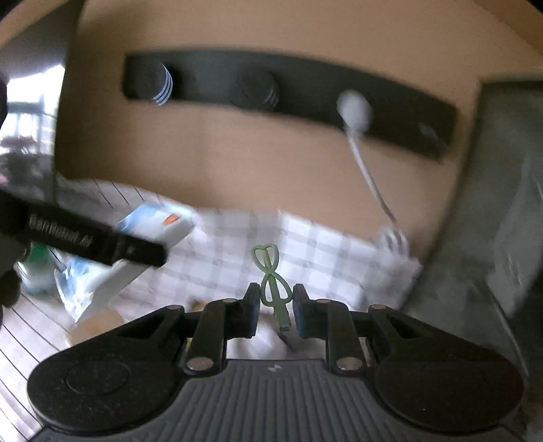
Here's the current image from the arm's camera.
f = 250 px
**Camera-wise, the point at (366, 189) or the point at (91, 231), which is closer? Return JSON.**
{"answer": "point at (91, 231)"}

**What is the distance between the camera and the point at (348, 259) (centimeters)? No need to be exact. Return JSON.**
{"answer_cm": 35}

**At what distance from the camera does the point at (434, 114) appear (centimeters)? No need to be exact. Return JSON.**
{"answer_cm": 25}

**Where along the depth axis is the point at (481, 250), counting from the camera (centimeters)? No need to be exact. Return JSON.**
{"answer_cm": 19}

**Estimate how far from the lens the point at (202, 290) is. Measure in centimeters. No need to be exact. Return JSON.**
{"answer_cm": 40}

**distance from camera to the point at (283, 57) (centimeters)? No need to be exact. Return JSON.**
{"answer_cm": 27}

